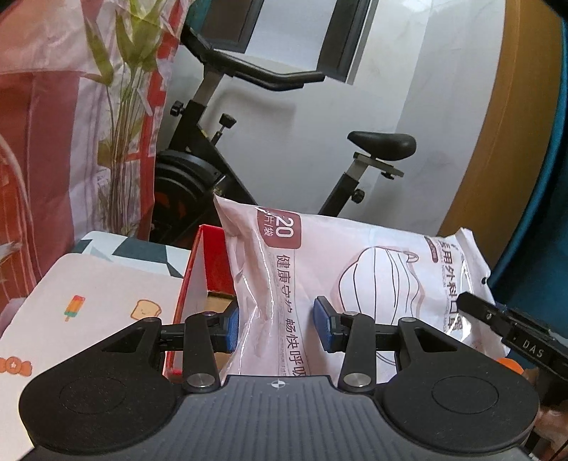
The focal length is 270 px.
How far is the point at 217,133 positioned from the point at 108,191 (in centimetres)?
43.0

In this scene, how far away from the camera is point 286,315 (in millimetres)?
144

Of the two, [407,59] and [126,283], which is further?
[407,59]

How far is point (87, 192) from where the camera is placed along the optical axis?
0.414 meters

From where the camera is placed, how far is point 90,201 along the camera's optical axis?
43.5cm

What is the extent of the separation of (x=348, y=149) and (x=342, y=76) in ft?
1.219

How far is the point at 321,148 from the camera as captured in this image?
1125 mm

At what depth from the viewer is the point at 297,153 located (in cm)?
113.1

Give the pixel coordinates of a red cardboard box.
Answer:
(206, 270)

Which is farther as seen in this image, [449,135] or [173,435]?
[449,135]

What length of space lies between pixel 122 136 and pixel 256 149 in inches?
27.44

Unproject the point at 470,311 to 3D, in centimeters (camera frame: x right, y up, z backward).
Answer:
(16.9, -6.4, -18.2)

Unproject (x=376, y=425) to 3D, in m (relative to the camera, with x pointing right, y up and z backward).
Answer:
(0.021, -0.040, -0.043)

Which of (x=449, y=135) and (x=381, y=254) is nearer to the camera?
(x=381, y=254)

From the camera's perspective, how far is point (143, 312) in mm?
345

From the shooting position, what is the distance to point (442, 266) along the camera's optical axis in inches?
8.01

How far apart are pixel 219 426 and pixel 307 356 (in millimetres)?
100

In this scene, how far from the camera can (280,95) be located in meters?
1.008

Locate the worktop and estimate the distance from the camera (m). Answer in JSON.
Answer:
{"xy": [92, 301], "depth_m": 0.322}
